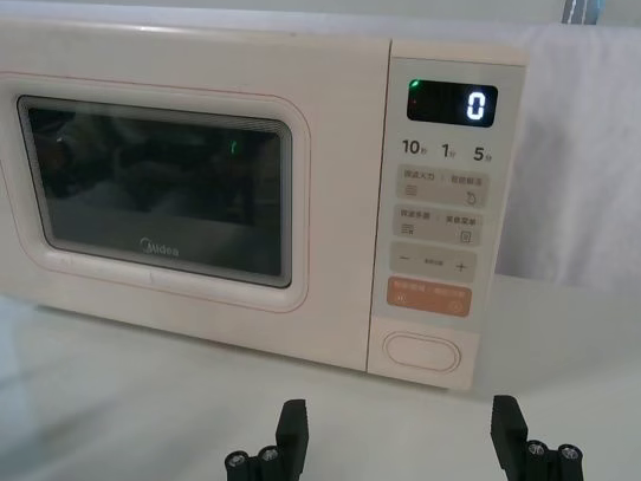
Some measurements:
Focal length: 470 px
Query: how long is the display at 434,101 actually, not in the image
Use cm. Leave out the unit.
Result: 5.1
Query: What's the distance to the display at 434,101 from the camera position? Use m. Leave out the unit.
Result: 0.280
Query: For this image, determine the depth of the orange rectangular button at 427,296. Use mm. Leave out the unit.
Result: 327
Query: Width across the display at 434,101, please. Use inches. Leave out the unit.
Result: 0.9
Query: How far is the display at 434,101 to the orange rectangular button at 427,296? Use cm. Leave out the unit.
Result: 13.0
